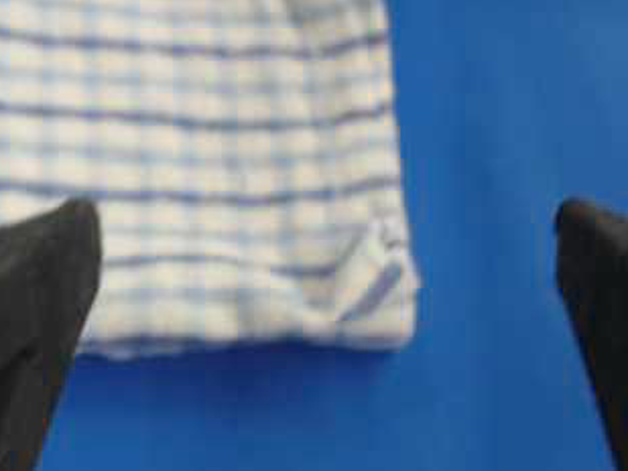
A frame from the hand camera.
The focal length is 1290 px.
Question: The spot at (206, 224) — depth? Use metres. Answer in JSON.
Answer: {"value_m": 0.353}

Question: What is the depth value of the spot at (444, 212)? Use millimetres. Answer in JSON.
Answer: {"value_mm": 373}

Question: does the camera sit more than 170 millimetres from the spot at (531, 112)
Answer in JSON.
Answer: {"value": true}

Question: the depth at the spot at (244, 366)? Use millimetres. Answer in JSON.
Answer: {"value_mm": 339}

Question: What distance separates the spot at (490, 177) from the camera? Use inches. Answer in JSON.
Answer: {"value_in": 15.1}

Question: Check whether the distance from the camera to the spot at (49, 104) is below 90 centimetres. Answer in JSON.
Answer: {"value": true}

